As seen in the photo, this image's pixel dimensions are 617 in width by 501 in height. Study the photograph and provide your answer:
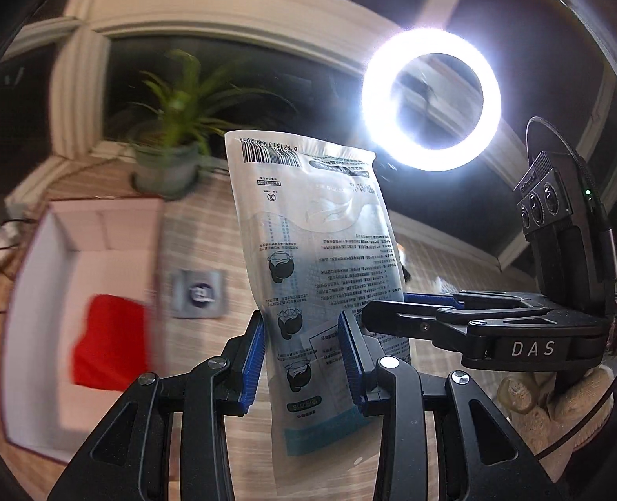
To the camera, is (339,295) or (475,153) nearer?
(339,295)

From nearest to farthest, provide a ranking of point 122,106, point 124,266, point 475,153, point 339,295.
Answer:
point 339,295 < point 124,266 < point 475,153 < point 122,106

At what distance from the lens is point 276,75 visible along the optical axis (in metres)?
0.376

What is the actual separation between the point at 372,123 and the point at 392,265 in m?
0.259

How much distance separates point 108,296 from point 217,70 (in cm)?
43.7

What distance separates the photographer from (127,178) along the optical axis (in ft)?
1.248

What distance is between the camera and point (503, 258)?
0.828m

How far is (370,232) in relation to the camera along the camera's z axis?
0.159 metres

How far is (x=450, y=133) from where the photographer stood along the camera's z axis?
43.7 cm

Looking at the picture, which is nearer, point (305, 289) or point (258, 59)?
point (305, 289)

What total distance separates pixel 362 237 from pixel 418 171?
1.670ft

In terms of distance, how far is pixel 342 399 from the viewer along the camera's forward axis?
0.394 feet

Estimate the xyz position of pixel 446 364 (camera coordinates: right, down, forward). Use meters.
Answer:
(0.263, 0.213, 0.368)

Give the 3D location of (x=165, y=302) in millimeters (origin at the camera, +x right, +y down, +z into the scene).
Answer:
(-186, 67, 272)

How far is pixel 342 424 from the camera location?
0.390 feet

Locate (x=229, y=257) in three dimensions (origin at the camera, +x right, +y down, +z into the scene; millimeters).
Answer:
(-125, 10, 369)

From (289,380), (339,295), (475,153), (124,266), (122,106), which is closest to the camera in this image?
(289,380)

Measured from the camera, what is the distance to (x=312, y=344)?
121 mm

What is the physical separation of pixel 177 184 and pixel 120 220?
153 mm

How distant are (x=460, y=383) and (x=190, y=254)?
0.367m

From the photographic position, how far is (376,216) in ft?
0.542

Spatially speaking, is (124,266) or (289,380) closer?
(289,380)

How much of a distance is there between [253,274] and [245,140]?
0.252 ft
